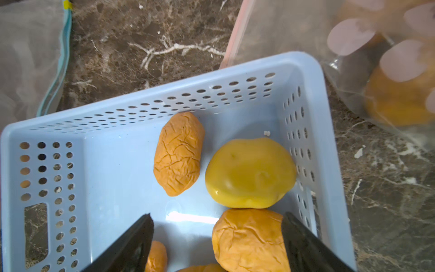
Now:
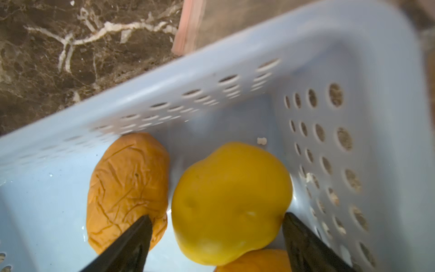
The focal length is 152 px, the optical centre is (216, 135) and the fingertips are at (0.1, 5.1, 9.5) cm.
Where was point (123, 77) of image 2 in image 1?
[178, 75]
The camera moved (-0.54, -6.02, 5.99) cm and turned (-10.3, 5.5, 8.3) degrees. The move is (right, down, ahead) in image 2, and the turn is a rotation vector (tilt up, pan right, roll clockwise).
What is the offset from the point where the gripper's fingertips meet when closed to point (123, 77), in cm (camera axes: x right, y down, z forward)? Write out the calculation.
Same point in image 1: (178, 75)
Lens distortion: small, but non-square pixels can throw off triangulation
Depth by eye ≈ 13.6 cm
Right of the camera ≈ -8.3 cm
Down from the camera ≈ -4.8 cm
From the fingertips = (right, down, depth) − fingertips = (-8.3, -4.8, 13.6) − (0.1, 5.1, 9.5) = (-8.4, -9.9, 4.1) cm
Between the fingers? no
